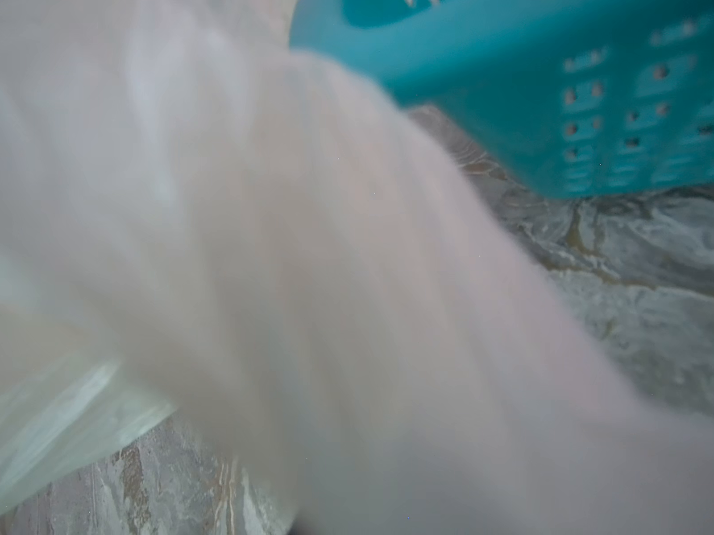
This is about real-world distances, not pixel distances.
A straight line from pixel <629, 393> to pixel <193, 508> would be 22.8 centimetres long.
The actual distance between pixel <584, 303> and pixel <629, 230> is close to 2.9 centimetres.
Between pixel <559, 160> and pixel <584, 303>, the more distant from the lens is pixel <584, 303>.
Looking through the camera, pixel <633, 456> is about 9.4 centimetres away.
Pixel <629, 393> is at a depth of 9.9 centimetres.
As for pixel <193, 508> and pixel <629, 230>, the farther away is pixel <193, 508>.
